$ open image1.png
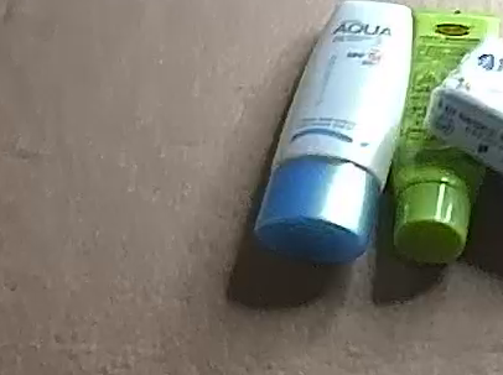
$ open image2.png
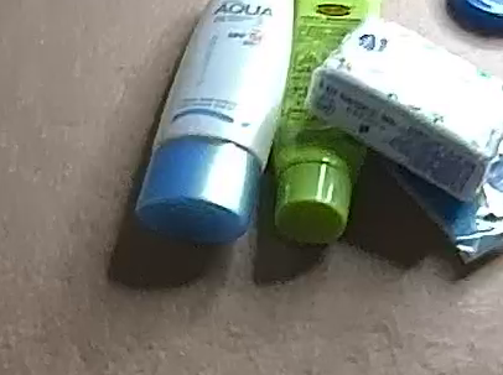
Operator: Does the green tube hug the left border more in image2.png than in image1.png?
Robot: Yes.
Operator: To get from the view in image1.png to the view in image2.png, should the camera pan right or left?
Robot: Right.
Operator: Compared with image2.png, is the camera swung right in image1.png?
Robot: No.
